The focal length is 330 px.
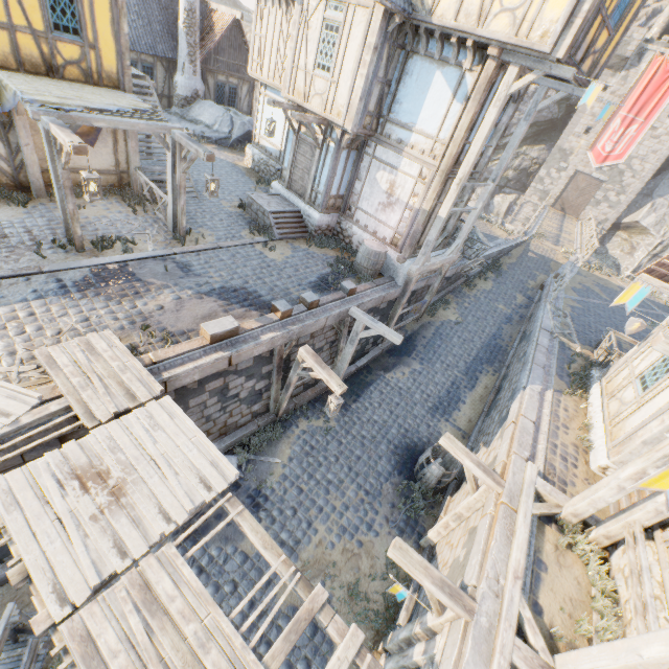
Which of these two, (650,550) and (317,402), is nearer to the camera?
(650,550)

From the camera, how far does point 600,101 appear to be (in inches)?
1249

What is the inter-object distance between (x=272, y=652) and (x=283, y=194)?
45.4 feet

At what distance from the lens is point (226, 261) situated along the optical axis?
33.8 feet

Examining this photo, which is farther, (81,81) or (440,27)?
(81,81)

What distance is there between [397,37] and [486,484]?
39.5 feet

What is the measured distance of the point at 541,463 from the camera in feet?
24.7

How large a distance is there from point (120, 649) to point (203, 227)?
1090cm

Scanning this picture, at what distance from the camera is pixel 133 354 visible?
6664 millimetres

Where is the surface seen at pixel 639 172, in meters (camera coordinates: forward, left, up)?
(32.19, -29.32, 15.54)

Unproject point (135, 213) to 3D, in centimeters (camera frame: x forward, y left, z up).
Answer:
(1084, 646, 391)

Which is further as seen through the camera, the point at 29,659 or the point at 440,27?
the point at 440,27

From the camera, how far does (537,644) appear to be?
185 inches

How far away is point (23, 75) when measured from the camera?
326 inches

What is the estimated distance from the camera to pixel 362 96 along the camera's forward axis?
1021 centimetres

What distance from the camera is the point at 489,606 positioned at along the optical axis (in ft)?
16.3

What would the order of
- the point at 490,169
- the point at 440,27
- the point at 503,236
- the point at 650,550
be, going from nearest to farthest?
the point at 650,550 < the point at 440,27 < the point at 503,236 < the point at 490,169

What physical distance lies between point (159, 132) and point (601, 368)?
15055 millimetres

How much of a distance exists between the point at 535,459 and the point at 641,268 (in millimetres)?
37034

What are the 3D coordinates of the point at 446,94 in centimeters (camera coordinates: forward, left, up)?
(959, -322, 688)

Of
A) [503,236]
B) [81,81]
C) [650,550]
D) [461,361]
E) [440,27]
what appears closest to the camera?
[650,550]

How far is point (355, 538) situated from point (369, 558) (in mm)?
523

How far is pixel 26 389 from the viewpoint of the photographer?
5.35 meters
